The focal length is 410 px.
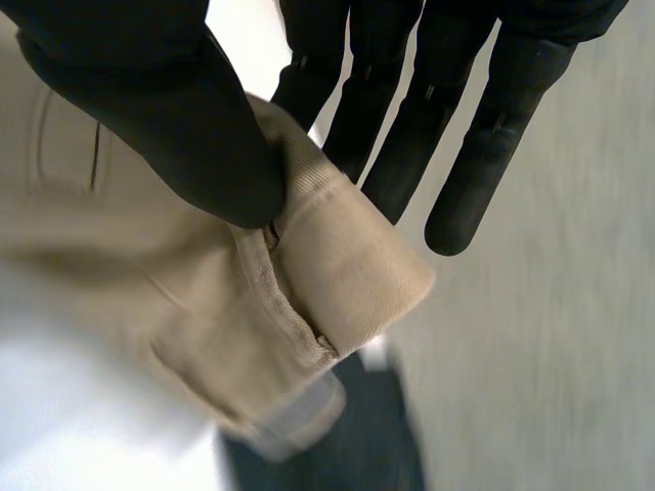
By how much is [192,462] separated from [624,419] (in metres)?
0.62

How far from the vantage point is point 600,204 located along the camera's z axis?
1.772ft

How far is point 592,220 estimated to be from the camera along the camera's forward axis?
546mm

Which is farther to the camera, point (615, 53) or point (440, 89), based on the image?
point (615, 53)

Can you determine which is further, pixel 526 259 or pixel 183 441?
pixel 526 259

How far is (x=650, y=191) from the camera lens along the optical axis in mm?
519

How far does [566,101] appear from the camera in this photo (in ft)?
1.76

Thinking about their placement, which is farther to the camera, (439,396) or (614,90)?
(439,396)

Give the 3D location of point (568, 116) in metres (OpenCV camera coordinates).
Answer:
(0.329, -0.170, 0.537)

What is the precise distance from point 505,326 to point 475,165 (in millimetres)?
551

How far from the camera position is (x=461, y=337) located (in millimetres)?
631

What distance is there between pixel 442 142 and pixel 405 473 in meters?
0.44

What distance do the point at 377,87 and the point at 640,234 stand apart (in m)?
0.56

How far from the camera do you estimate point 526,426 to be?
2.026ft

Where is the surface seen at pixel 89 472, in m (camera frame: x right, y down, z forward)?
(-0.110, 0.108, 0.188)

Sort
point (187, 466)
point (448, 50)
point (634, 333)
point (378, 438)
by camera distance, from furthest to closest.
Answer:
point (634, 333), point (378, 438), point (187, 466), point (448, 50)

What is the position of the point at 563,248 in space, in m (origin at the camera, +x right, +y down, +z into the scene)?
(0.336, 0.008, 0.563)

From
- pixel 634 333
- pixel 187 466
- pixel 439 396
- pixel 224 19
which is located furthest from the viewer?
pixel 439 396

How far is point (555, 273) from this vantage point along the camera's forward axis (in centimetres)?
57.2

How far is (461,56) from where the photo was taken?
0.13 metres

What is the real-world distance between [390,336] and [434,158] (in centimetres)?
29.6

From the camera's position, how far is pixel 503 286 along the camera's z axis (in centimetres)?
59.9

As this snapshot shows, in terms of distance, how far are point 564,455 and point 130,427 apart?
65.1cm
